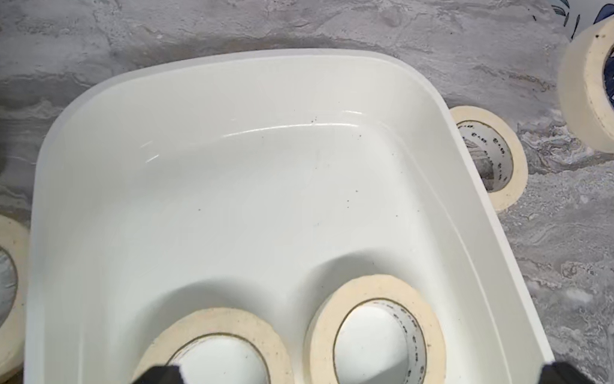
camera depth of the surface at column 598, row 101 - 303 mm.
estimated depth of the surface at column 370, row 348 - 363 mm.
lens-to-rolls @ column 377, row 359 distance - 360 mm.
